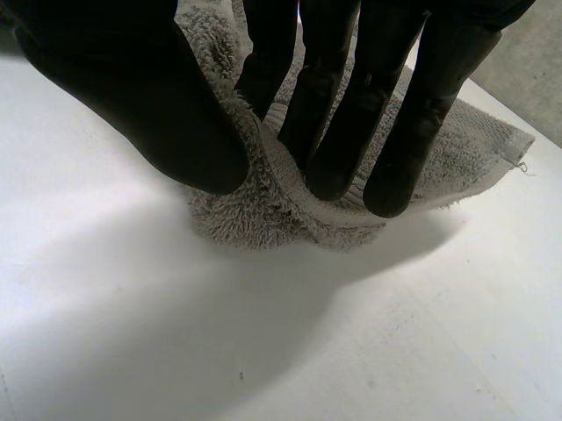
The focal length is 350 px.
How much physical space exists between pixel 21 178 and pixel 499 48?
0.696m

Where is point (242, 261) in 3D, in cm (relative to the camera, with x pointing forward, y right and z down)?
(14.4, -1.5, 2.3)

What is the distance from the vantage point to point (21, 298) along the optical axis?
0.106 metres

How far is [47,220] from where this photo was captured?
4.90 inches

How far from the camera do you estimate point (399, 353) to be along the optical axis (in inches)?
5.79

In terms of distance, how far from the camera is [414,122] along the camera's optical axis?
0.377 feet

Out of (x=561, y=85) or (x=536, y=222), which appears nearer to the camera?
(x=536, y=222)

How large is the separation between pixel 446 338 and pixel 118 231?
15.5 cm

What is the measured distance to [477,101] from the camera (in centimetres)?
53.2

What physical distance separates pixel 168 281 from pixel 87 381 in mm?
39

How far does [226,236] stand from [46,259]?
64 mm

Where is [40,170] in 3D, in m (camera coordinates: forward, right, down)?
(0.136, -0.094, -0.015)

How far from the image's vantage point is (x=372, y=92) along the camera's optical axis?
0.122 meters

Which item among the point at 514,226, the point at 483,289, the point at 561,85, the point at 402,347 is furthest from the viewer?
the point at 561,85

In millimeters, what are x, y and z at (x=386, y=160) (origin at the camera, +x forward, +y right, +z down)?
(116, 36, -16)

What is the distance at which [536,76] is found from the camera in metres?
0.548

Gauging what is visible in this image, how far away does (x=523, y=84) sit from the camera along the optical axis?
1.842 feet

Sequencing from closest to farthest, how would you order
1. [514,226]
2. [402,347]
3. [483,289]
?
[402,347] → [483,289] → [514,226]

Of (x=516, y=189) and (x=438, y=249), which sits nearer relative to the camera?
(x=438, y=249)

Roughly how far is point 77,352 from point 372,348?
0.109 meters

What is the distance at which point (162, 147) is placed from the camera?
0.244 feet

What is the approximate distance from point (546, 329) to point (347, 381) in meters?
0.152

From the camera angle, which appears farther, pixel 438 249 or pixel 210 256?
pixel 438 249
